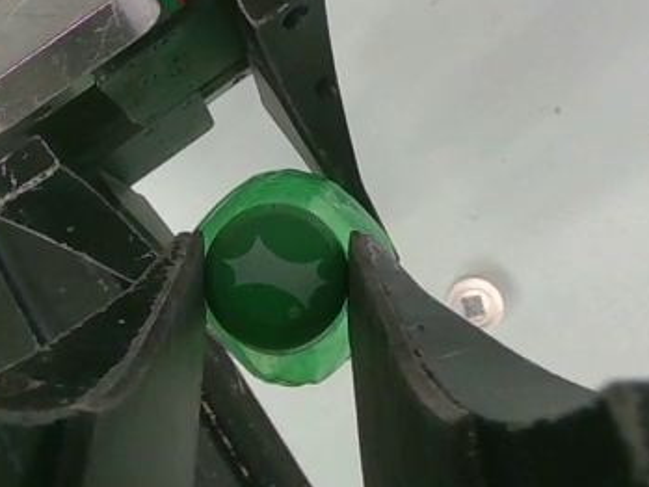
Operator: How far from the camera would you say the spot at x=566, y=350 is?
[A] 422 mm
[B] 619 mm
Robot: [A] 422 mm
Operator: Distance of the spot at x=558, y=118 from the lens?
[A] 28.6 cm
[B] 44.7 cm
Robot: [B] 44.7 cm
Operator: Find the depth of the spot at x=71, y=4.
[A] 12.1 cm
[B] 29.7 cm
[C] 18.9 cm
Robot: [A] 12.1 cm
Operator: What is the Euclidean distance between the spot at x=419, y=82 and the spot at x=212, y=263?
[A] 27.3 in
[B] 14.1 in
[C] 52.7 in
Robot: [B] 14.1 in
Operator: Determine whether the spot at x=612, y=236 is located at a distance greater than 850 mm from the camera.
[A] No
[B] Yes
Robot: [A] No
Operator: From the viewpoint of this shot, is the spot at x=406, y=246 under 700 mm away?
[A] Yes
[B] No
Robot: [A] Yes
